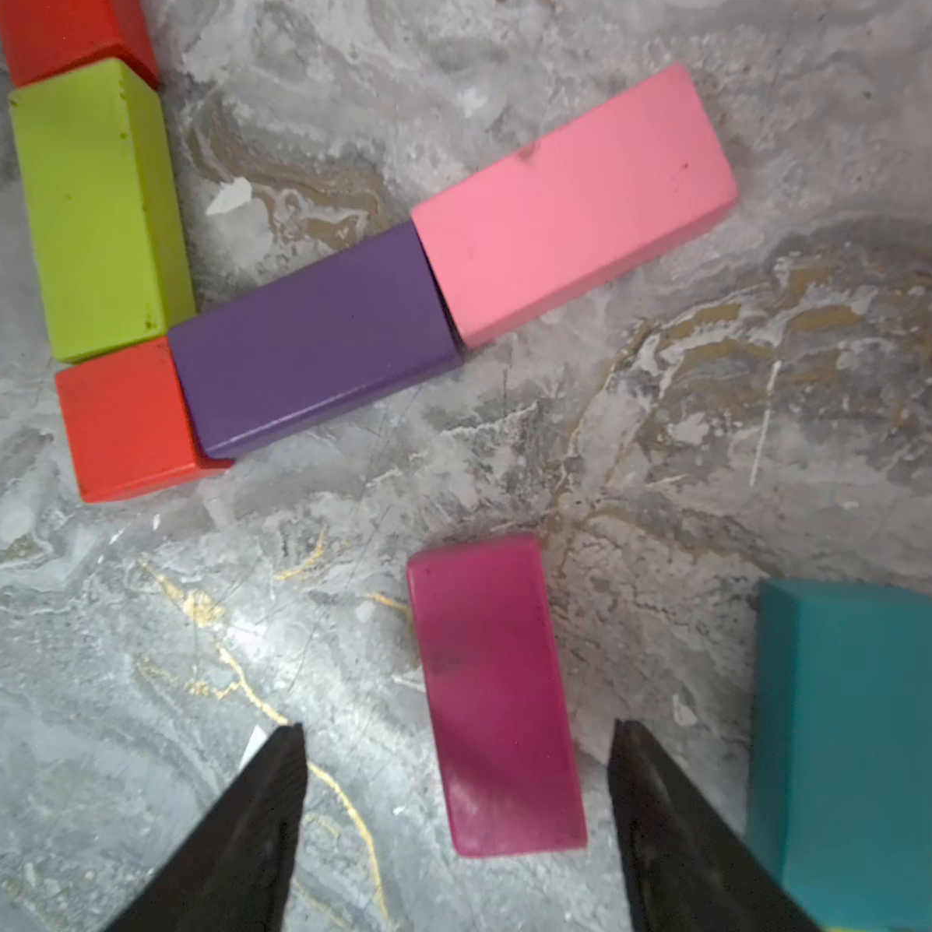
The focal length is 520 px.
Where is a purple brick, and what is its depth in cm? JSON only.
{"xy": [333, 336], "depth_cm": 11.2}
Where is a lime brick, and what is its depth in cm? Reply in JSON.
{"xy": [89, 119], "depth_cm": 11.8}
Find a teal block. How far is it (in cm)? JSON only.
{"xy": [852, 645], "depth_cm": 10.0}
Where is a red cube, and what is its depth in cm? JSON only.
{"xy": [136, 453], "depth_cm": 11.8}
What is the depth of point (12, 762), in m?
0.140
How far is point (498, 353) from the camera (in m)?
0.122
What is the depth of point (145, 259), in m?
0.117
